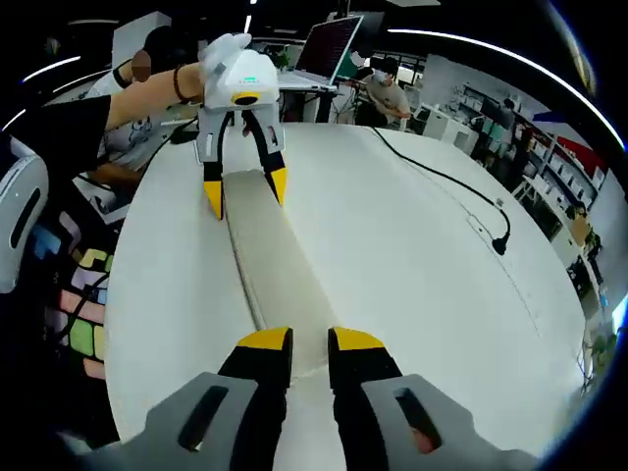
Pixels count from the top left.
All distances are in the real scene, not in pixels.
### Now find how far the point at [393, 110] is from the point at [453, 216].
197 centimetres.

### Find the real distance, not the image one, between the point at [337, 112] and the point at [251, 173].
177 centimetres.

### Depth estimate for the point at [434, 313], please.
18 centimetres.

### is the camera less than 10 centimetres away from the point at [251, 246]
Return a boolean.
False

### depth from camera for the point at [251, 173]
26 centimetres.

